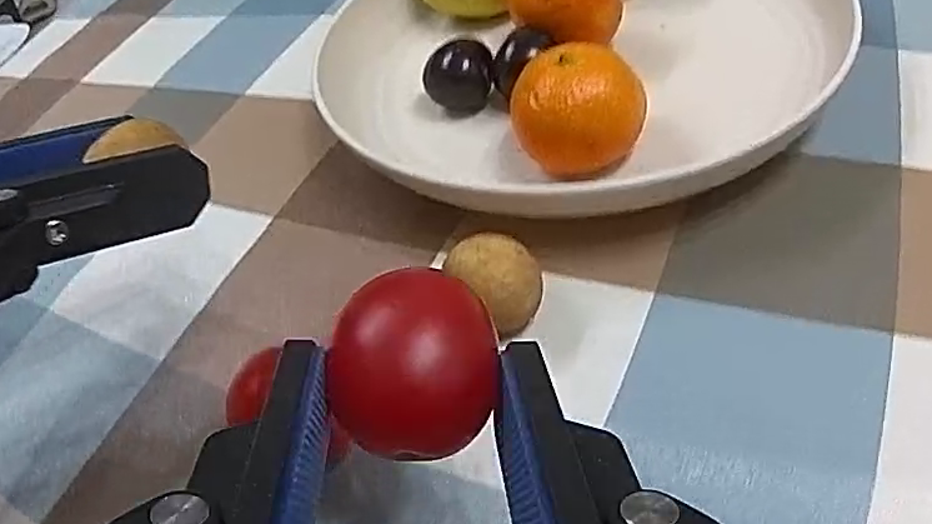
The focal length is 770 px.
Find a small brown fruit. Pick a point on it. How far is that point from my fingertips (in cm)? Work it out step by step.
Where the fingertips would meet: at (414, 394), depth: about 12.9 cm
Small brown fruit: at (486, 262), depth: about 18.6 cm
Forward = object depth - fingertip depth = 18.6 - 12.9 = 5.7 cm
Right of the fingertips: about 1.8 cm
Down from the fingertips: about -1.7 cm
Total distance = sqrt(forward^2 + right^2 + down^2) = sqrt(5.7^2 + 1.8^2 + (-1.7)^2) = 6.2 cm
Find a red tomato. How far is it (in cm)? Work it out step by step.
Location: (410, 374)
Edges: (412, 268), (412, 458)
Size in pixels = 458 - 268 = 190 px
Actual size: about 3.0 cm
Depth = focal length * actual size / size in pixels = 770 * 3.0 / 190 = 12.2 cm
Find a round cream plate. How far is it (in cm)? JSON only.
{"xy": [743, 24], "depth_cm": 26.5}
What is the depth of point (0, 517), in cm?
18.9
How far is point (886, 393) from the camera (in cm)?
15.0
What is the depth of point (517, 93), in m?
0.224
